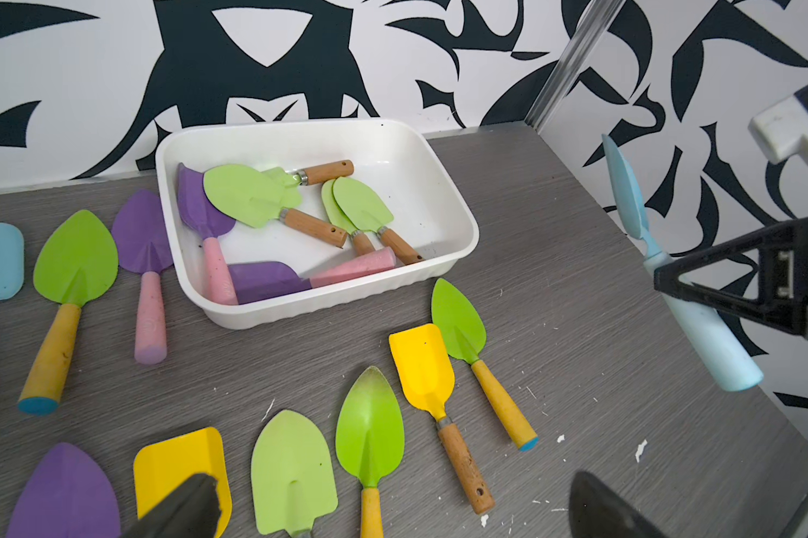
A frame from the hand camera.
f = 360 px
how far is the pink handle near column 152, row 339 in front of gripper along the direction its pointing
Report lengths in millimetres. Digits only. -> 219
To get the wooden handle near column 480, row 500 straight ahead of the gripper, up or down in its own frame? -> down
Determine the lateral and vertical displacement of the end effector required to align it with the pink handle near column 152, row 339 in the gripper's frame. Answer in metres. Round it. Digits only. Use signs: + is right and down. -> [-0.22, 0.10]
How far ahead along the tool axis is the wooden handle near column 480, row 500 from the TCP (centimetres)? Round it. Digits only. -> 16
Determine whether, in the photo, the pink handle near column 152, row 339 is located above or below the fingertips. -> Above
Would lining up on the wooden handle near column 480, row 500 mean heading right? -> Yes
